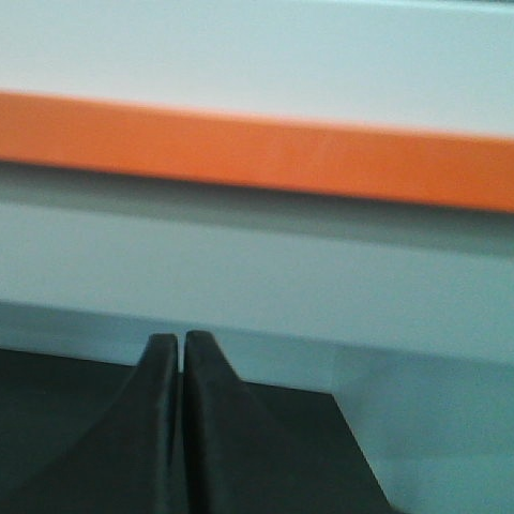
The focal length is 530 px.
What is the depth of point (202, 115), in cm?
20.4
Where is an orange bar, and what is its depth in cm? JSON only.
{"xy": [474, 171], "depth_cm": 19.8}
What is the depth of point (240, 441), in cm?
7.5
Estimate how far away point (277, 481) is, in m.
0.065
